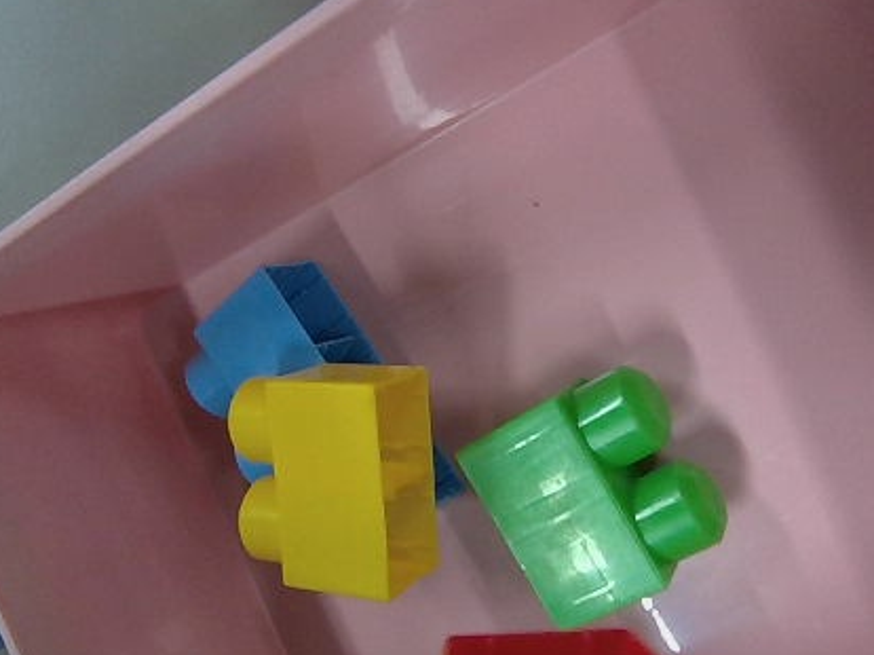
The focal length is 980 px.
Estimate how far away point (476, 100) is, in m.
0.30
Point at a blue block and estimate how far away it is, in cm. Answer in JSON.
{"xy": [286, 322], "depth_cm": 31.6}
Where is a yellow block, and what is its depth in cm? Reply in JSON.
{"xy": [343, 516], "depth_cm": 28.4}
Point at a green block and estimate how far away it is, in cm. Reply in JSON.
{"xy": [600, 522], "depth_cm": 28.5}
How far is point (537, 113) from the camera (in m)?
0.30
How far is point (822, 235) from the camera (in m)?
0.28
